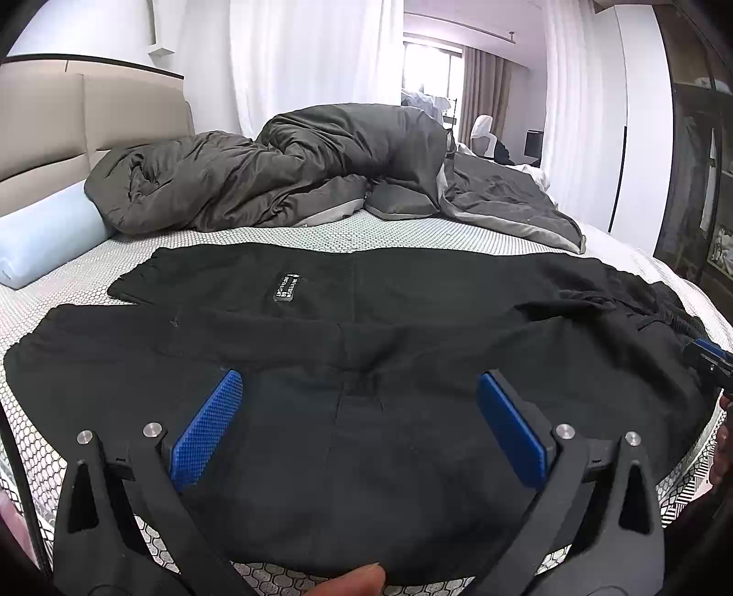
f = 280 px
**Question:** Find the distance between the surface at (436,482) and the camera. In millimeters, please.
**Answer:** 143 millimeters.

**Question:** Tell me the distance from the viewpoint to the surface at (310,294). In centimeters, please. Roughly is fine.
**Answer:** 36 centimeters.

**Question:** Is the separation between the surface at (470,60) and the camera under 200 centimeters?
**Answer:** No.

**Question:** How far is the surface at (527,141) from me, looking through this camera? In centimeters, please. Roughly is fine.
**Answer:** 342 centimeters.

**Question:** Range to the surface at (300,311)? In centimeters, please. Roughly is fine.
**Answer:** 32 centimeters.

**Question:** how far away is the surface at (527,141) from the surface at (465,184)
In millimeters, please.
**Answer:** 3886 millimeters.

